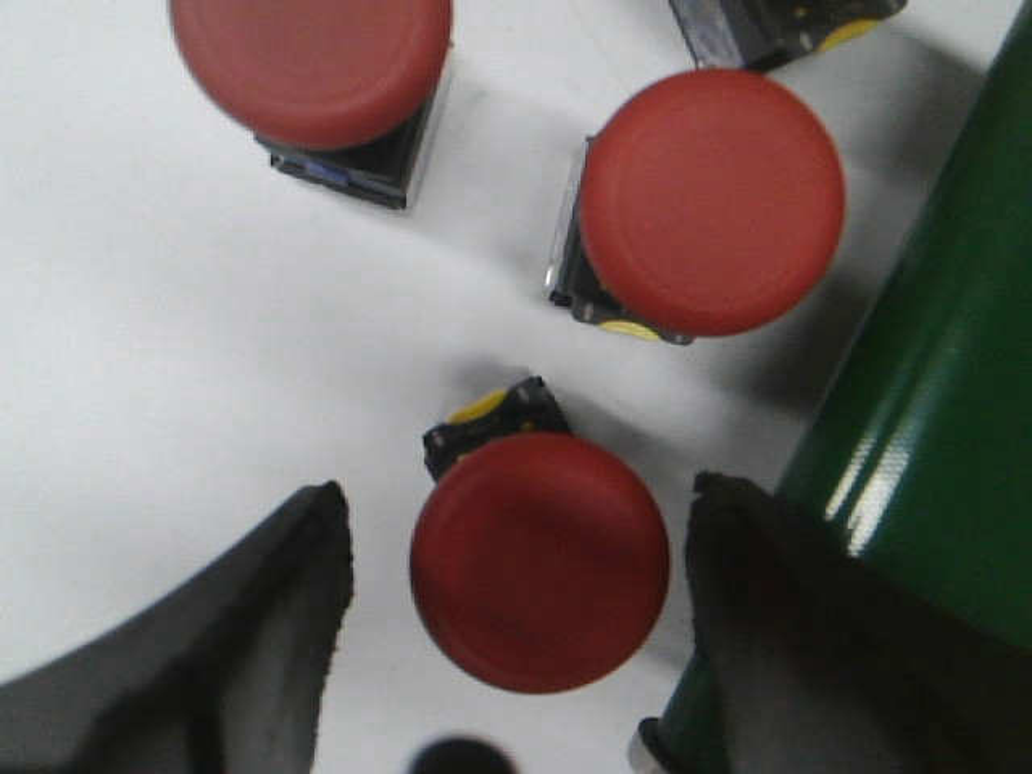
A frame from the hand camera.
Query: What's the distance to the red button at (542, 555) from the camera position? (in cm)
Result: I'd estimate 11.4 centimeters.
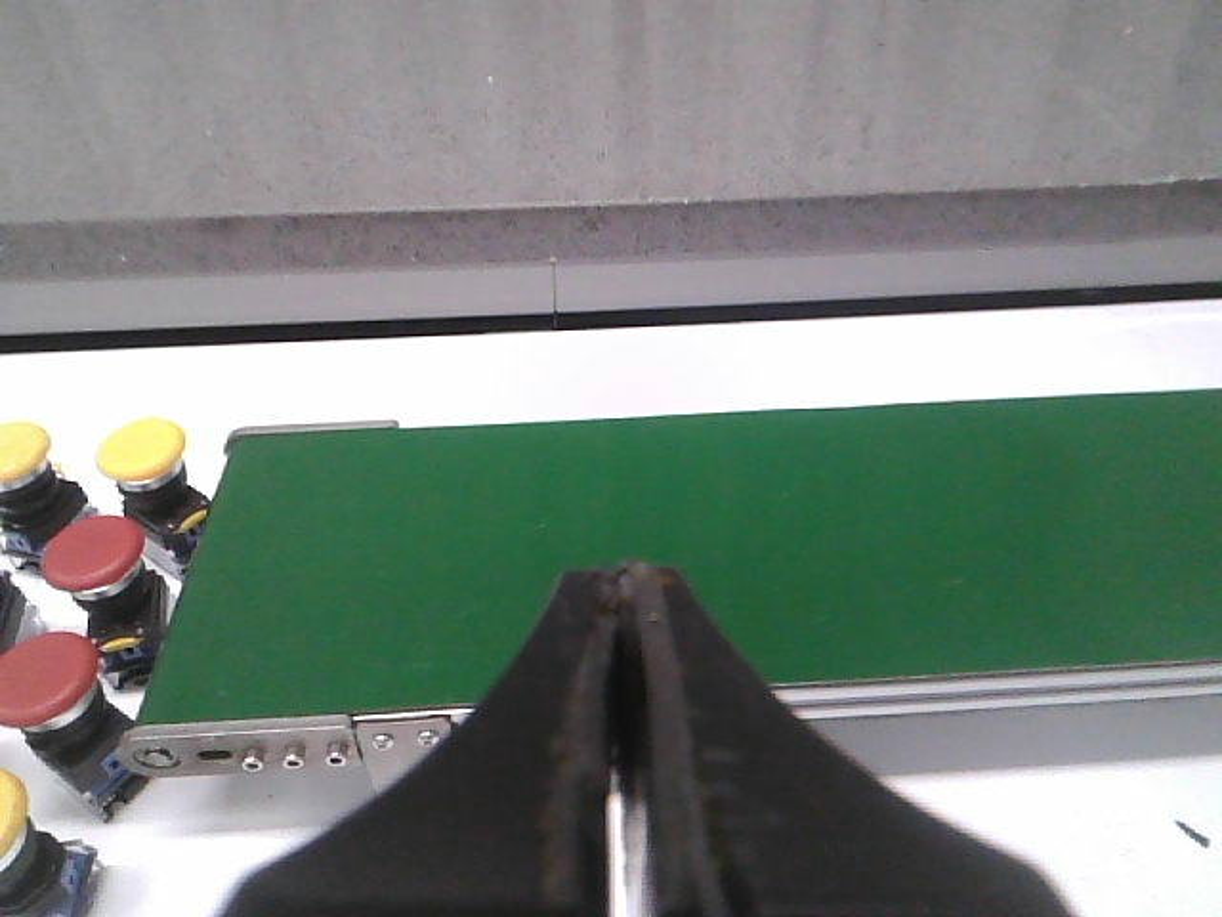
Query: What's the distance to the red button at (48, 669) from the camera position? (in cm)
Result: I'd estimate 33.9 centimeters.
